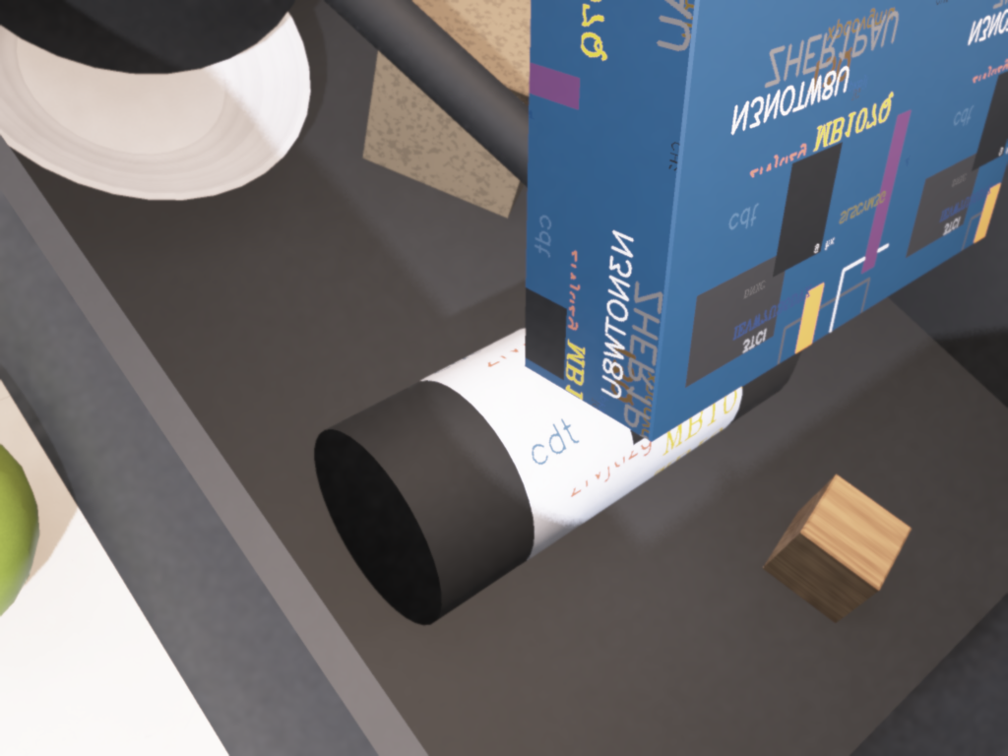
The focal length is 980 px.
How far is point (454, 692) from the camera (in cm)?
35.0
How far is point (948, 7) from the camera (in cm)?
31.0
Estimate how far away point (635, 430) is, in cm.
30.1
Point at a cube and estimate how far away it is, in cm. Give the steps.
Position in the image: (838, 549)
Opposite edges: (803, 599), (874, 501)
Size in the image = √((874 − 803)² + (599 − 501)²) = 121 px
Physical size ≈ 4.9 cm
Distance from the camera = focal length × physical size / size in the image = 980 × 4.9 / 121 = 39.7 cm
